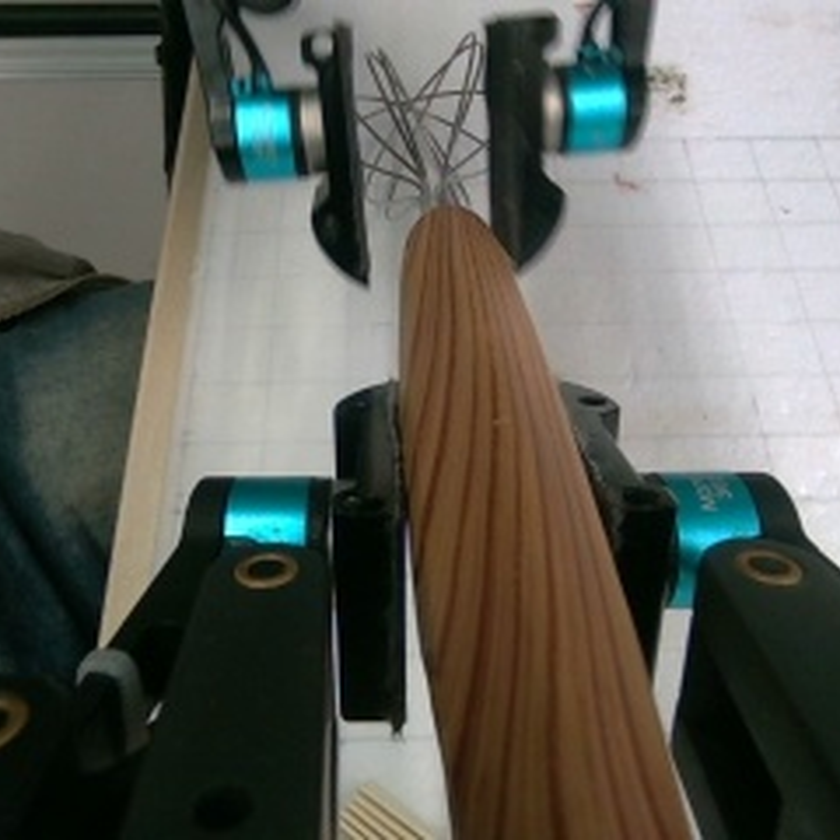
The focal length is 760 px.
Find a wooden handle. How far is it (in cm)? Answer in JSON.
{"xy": [544, 705], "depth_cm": 6.2}
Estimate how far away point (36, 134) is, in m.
1.182
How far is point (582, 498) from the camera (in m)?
0.078
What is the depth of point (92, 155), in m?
1.157
